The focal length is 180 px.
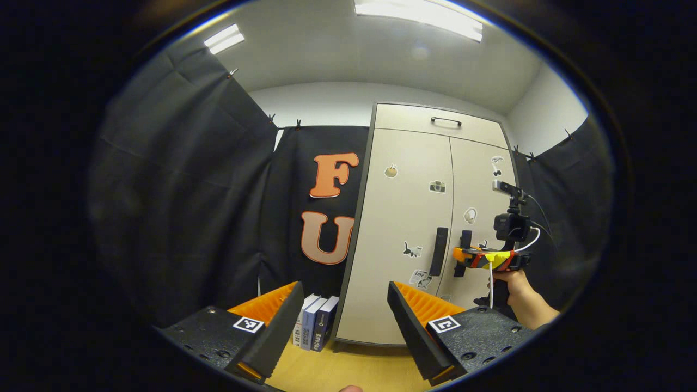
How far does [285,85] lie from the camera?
2.001 m

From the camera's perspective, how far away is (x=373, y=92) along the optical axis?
174.3 centimetres

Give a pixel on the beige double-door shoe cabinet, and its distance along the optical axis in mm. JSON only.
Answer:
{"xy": [414, 179], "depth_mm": 479}

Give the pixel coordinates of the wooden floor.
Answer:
(337, 370)

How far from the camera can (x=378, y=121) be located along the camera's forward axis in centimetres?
56.0

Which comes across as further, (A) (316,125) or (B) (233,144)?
(A) (316,125)

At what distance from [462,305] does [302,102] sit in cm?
248.3

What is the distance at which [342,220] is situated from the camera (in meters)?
0.938

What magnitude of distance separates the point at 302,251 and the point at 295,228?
0.156 meters

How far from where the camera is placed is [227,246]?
2.274 ft

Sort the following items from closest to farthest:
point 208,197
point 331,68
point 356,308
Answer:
point 356,308
point 208,197
point 331,68

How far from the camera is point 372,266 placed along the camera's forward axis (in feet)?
1.440

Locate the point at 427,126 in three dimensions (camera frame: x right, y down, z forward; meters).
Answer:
(0.285, -0.293, 0.517)

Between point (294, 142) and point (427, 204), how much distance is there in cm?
100.9

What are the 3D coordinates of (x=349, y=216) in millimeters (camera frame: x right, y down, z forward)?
(14, 109, 941)

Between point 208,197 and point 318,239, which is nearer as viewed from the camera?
point 208,197

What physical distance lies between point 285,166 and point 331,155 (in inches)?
12.18

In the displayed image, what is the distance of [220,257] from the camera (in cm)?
62.2

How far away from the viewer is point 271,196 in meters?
0.987

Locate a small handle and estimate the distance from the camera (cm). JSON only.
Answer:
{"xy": [446, 121], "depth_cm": 50.4}
